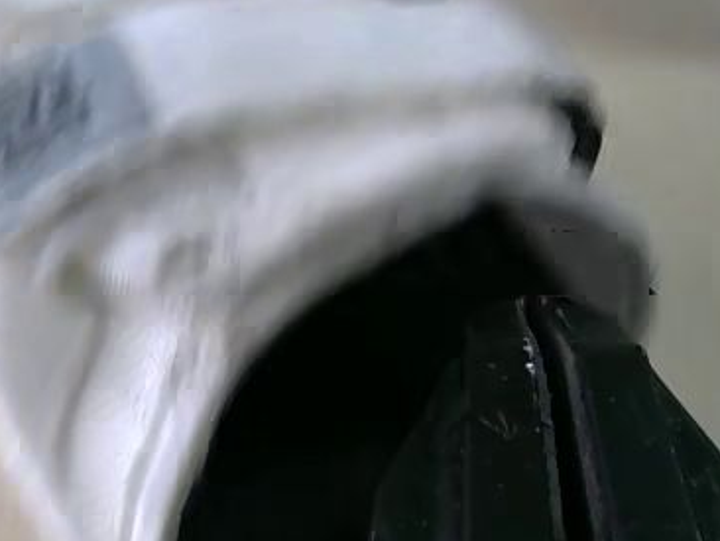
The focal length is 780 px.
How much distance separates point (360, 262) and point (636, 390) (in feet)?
0.10

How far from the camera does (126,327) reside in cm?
8.4

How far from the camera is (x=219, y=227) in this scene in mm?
78

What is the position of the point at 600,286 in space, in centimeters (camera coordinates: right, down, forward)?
(3.5, 0.2, 10.8)

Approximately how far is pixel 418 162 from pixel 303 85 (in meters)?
0.01

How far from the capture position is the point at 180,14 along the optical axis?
0.08 meters

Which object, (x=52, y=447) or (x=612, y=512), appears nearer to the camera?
(x=612, y=512)

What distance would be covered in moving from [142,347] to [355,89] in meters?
0.04

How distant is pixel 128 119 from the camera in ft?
0.24

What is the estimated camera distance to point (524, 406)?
6.7 centimetres

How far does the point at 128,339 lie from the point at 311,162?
27 mm

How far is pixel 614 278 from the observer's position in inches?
4.29

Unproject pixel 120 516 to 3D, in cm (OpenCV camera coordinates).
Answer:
(-2.5, 2.6, 8.7)

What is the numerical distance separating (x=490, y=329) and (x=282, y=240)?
0.02m

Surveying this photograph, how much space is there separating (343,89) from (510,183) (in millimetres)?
24

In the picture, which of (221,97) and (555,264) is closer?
(221,97)

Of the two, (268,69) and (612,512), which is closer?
(612,512)

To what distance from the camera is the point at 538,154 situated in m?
0.10

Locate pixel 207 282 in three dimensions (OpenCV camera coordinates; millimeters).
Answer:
(-15, 1, 79)

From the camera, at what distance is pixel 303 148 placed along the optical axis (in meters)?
0.08

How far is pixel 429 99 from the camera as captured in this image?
0.290 ft
